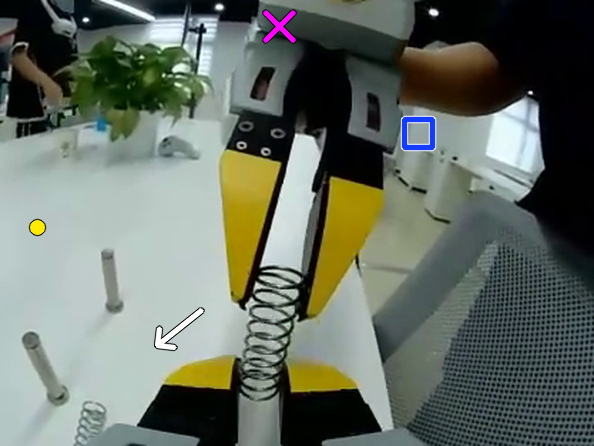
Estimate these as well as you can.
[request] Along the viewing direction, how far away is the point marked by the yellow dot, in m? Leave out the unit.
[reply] 0.299
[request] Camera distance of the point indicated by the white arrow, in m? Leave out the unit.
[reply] 0.200
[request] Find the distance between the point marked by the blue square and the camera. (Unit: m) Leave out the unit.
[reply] 4.473
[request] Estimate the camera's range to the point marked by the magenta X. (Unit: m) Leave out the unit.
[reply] 0.125
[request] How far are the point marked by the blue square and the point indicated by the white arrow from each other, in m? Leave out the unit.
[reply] 4.997
